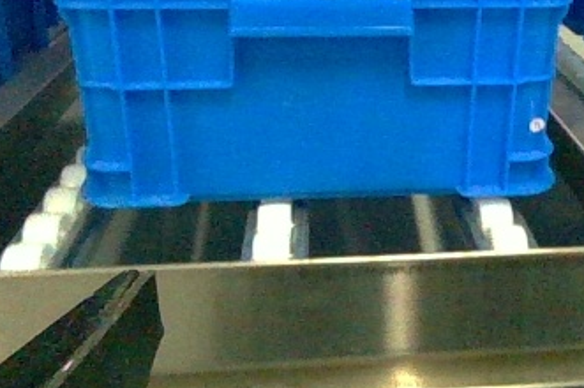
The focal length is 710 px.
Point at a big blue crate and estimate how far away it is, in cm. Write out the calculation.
Location: (279, 46)
Edges: (74, 54), (554, 39)
Span in pixels = √((554 − 74)² + (54 − 39)²) = 480 px
Real span ≈ 30.0 cm
Distance = focal length × real span ÷ span in pixels = 710 × 30.0 ÷ 480 = 44.4 cm
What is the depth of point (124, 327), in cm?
9.0
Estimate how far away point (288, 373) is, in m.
0.419
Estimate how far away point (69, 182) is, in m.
0.517
